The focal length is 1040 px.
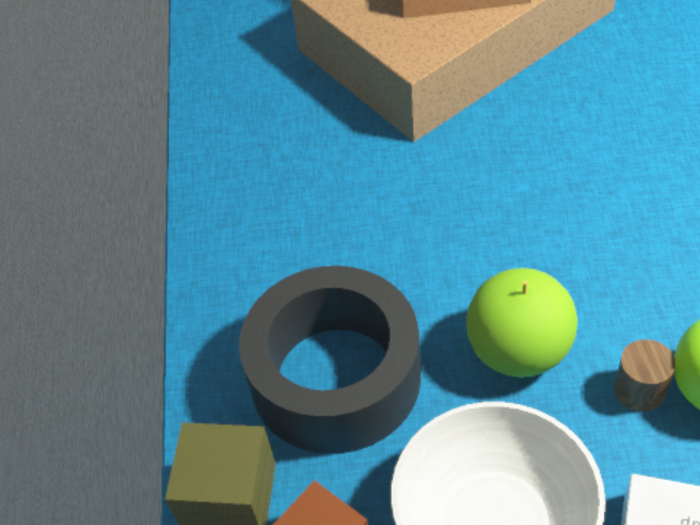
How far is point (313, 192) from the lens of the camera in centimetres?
77.5

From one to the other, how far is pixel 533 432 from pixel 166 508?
8.93 inches

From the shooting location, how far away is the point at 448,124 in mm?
807

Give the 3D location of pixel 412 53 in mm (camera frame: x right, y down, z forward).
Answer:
(46, -153, 772)

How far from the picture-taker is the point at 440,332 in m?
0.690

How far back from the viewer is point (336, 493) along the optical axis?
24.53 inches

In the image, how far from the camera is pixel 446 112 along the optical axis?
802mm

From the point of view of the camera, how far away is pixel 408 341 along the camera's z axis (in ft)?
2.066

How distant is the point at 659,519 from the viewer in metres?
0.567

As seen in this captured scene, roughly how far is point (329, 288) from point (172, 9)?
1.244ft

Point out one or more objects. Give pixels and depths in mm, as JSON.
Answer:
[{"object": "box", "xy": [451, 45], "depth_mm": 774}]

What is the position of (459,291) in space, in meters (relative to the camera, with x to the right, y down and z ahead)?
(0.075, 0.020, 0.709)

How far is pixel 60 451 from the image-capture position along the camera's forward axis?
1.493 m
